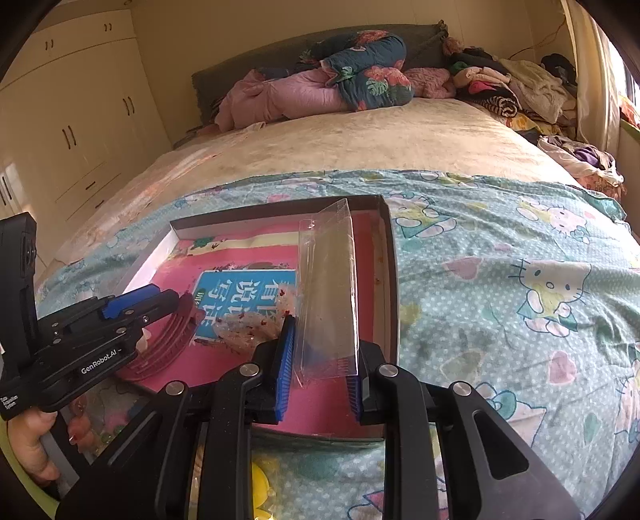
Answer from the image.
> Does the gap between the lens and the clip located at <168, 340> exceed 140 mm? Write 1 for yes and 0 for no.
1
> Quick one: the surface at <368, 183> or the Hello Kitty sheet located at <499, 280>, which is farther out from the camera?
the surface at <368, 183>
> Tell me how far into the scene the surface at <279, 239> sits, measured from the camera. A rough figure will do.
281 mm
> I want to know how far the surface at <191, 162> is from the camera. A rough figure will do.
795 mm
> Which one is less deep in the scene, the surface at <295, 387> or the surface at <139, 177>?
the surface at <295, 387>
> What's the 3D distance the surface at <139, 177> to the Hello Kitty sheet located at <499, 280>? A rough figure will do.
1543 mm
